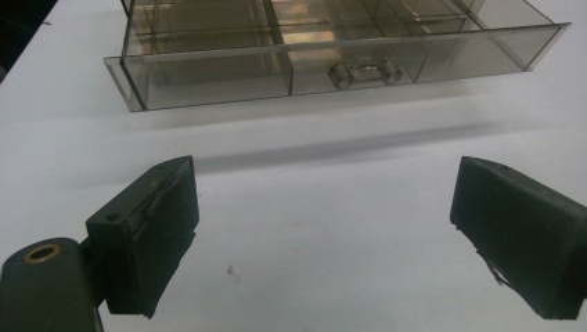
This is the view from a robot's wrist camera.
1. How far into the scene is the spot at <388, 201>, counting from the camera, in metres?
0.158 metres
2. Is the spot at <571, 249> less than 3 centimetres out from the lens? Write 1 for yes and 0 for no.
0
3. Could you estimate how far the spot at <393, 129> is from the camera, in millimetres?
193 millimetres
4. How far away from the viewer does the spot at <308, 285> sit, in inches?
5.1 inches
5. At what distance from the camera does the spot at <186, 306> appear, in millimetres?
124 millimetres
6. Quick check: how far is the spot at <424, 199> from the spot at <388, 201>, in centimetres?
2.0 centimetres
